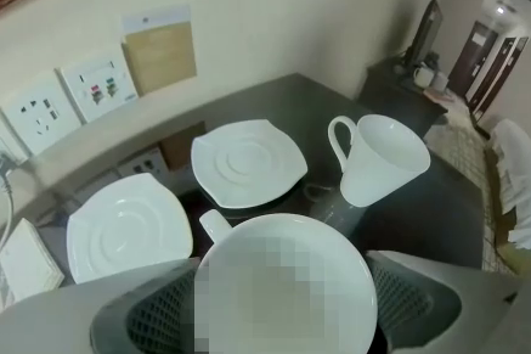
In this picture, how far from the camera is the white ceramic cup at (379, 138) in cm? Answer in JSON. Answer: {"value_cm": 20.3}
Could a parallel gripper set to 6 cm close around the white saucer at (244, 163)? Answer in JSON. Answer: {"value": false}
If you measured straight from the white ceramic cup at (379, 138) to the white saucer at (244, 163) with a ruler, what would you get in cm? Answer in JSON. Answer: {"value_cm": 17.1}
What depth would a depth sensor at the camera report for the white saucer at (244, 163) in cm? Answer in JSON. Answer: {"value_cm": 23.7}
